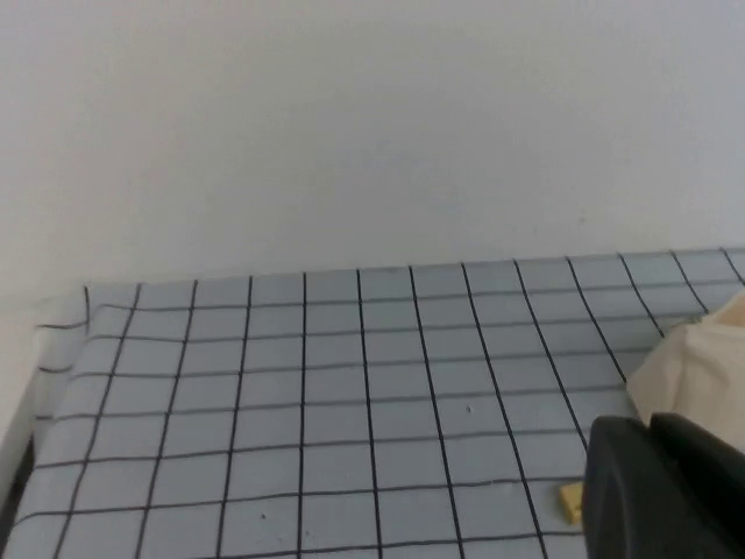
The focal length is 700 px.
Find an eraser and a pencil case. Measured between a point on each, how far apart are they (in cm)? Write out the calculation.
Eraser: pixel (569, 500), depth ≈ 44.5 cm
Pencil case: pixel (699, 354), depth ≈ 43.8 cm
Gap in the image plane ≈ 12.1 cm
Depth gap = 44.5 − 43.8 = 0.7 cm
Straight-line distance = √(gap in the image plane² + depth gap²) = √(12.1² + 0.7²) = 12.1 cm
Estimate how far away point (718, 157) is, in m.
0.624
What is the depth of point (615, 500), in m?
0.095
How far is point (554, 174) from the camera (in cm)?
61.8
